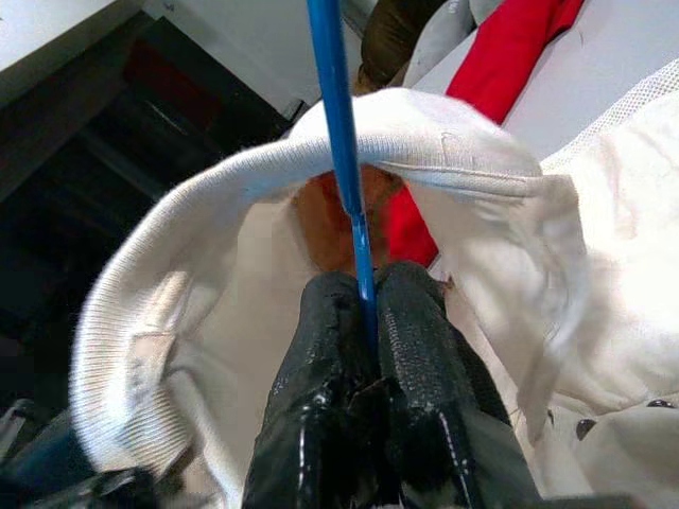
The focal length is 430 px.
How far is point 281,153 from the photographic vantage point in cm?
9.1

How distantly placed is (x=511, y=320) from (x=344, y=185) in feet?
0.395

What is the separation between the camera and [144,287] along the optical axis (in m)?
0.101

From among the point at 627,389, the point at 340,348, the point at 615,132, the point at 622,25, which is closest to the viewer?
the point at 340,348

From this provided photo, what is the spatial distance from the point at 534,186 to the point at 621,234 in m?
0.187

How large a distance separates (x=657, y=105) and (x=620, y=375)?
226mm

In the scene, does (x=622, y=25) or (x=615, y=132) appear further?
(x=622, y=25)

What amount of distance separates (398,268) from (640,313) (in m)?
0.198

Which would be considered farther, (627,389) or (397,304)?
(627,389)

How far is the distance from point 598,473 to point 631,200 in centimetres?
16.6

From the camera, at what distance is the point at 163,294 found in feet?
0.335

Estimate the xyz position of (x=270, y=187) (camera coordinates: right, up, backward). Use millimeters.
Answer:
(-17, 14, -97)

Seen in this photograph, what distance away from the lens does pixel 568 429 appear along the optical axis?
21.7cm

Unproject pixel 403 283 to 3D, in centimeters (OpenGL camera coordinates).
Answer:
(1.1, -0.7, -8.0)

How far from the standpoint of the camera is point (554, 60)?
48.1 centimetres

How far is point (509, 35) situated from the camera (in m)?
0.509

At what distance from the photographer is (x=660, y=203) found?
25.7 centimetres

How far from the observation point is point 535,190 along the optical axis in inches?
4.68

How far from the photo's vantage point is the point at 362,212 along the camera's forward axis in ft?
0.281

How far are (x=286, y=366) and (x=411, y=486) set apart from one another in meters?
0.025

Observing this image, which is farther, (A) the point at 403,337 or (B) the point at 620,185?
(B) the point at 620,185

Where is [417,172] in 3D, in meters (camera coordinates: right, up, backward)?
(0.018, 0.019, -0.105)

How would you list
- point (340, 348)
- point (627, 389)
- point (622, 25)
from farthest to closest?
point (622, 25) > point (627, 389) > point (340, 348)
